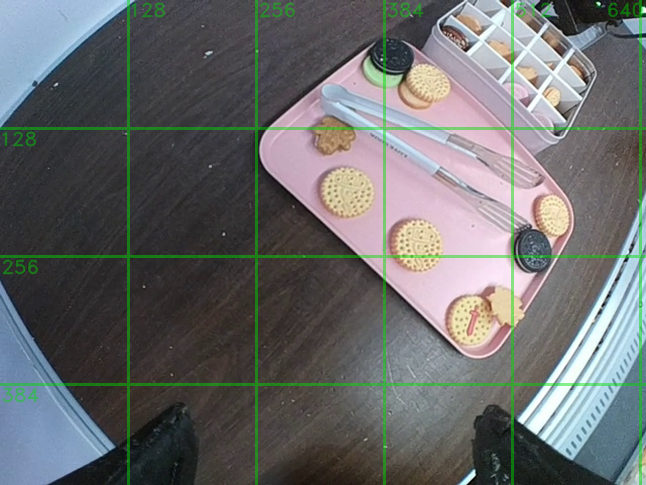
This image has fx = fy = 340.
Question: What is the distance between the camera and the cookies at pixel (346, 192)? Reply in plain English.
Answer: Judging by eye, the cookies at pixel (346, 192) are 11.8 inches from the camera.

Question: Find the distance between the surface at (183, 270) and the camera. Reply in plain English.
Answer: Looking through the camera, the surface at (183, 270) is about 11.4 inches away.

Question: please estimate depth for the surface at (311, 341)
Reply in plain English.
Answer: In camera coordinates, the surface at (311, 341) has a depth of 11.6 inches.

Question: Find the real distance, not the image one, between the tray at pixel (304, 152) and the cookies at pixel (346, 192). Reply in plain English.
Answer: In the real scene, the tray at pixel (304, 152) and the cookies at pixel (346, 192) are separated by 2.3 inches, point to point.

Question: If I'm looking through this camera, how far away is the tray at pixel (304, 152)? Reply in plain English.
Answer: The z-distance from the camera to the tray at pixel (304, 152) is 12.2 inches.

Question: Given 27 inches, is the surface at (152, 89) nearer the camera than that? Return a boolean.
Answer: true

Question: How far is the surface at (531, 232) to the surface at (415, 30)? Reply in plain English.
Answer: Measured in 3D, the distance from the surface at (531, 232) to the surface at (415, 30) is 10.8 inches.

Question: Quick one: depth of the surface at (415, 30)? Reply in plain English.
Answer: The picture puts the surface at (415, 30) at a depth of 13.7 inches.

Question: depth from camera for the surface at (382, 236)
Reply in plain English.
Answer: Relative to the camera, the surface at (382, 236) sits at a depth of 12.1 inches.

